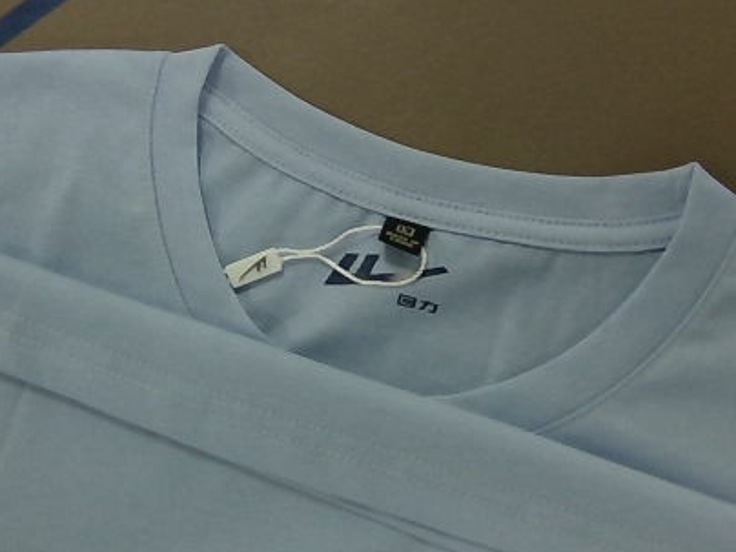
Depth of point <664, 270> from the viewer? Use cm. Digits only. -> 27.7
Need depth of point <421, 77> from the camera. Use cm. Digits only. -> 28.7
Q: distance between point <201, 92> and point <454, 124>? Use cm. Digits only. -> 8.8
At what distance from the camera does point <419, 53> appear? Use cm. Digits only. -> 28.8
How far back from the lens is point <332, 323>? Use cm. Digits only. -> 27.8
How far away does point <224, 28> sit from the point where this was shot? Use cm. Digits only. -> 29.3
Where along the depth axis is point <454, 124>, counting from the camera? Use cm. Digits only. -> 28.5
